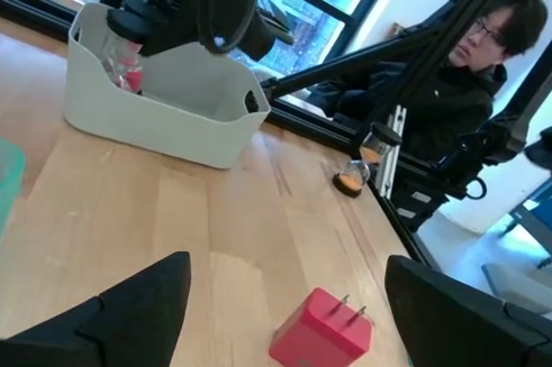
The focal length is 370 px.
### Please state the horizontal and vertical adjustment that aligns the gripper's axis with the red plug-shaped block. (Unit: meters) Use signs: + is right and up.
0.033, -0.106

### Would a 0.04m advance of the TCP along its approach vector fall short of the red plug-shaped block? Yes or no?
yes

